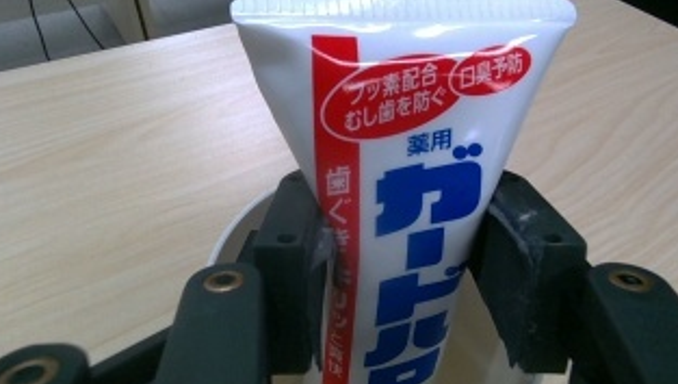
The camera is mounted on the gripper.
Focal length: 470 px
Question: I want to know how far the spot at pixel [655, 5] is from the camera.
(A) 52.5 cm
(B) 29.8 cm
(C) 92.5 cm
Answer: C

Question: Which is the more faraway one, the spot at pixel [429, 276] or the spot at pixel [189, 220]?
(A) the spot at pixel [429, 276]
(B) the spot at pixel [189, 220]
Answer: B

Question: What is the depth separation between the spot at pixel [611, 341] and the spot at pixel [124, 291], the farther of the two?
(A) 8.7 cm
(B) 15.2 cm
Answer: B

